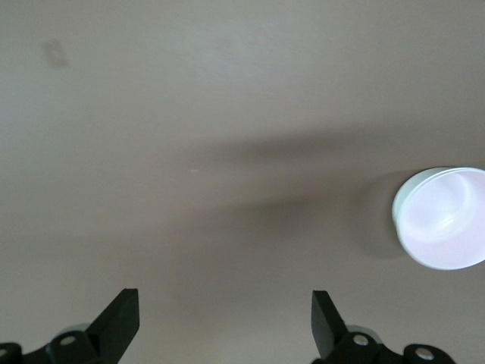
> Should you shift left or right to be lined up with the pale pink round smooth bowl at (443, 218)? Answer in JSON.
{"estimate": "right"}
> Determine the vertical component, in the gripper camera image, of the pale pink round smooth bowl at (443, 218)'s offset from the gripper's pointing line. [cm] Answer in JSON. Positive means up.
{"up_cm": 0.4}
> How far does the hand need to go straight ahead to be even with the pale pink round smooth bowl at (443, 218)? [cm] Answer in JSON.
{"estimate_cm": 19.6}
